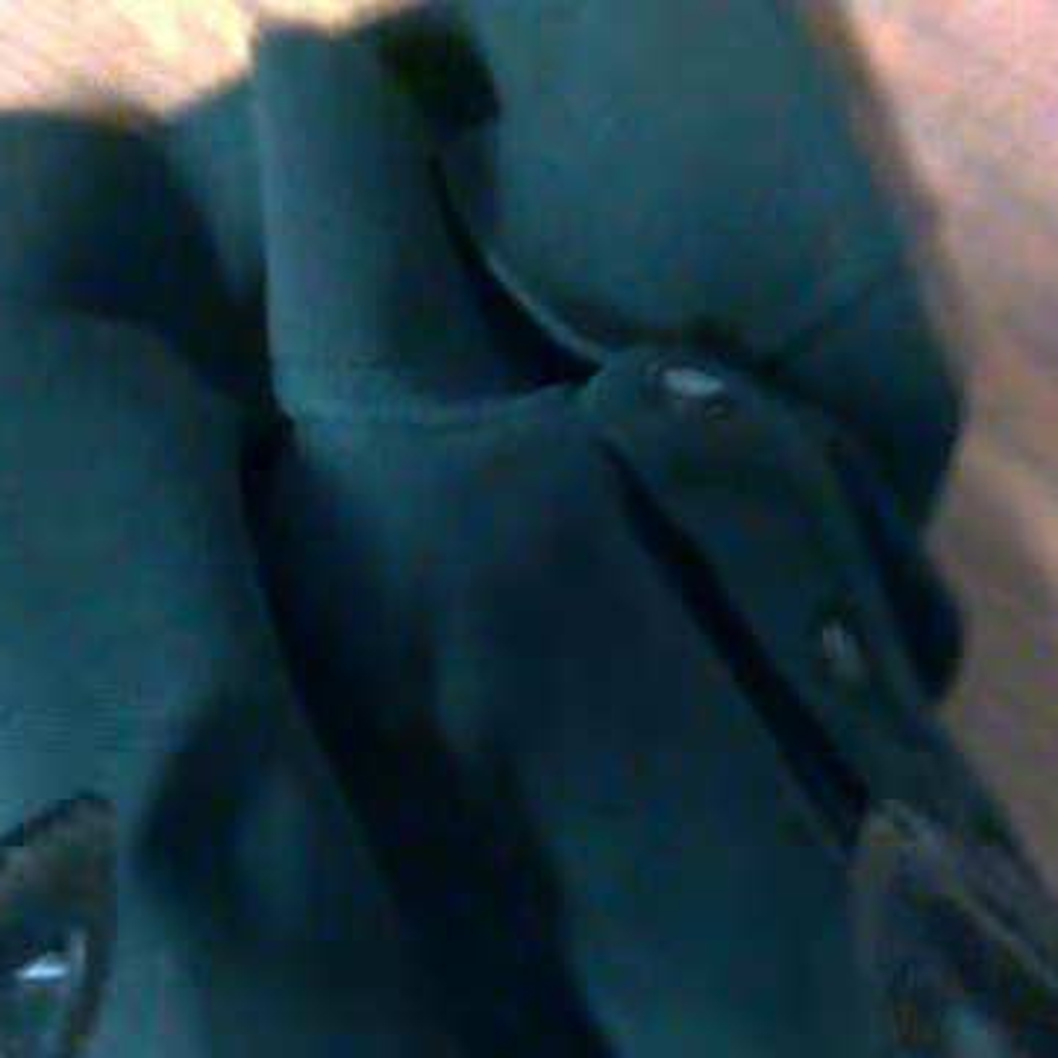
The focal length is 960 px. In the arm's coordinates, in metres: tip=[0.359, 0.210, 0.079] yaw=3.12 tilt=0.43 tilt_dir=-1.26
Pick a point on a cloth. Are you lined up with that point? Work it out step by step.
Cloth: pixel (495, 941)
Going straight down, the gripper lands at: (507, 815)
Offset right in the picture ≈ -0.001 m
Offset up in the picture ≈ -0.013 m
Picture right, in the arm's axes = (cos(yaw), sin(yaw)) = (cos(3.12), sin(3.12)) = (-1.000, 0.022)
Picture up, in the arm's axes = (-sin(yaw), cos(yaw)) = (-0.022, -1.000)
Move = offset right * picture right + offset up * picture up = -0.001 * (-1.000, 0.022) + (-0.013) * (-0.022, -1.000) = (0.001, 0.013) m
Target = tip + move = (0.359, 0.210) + (0.001, 0.013) = (0.360, 0.223) m
Distance to move = sqrt(0.001^2 + 0.013^2) = 0.013 m
Lined up (within 0.02 m)? 0.013 < 0.02, so yes
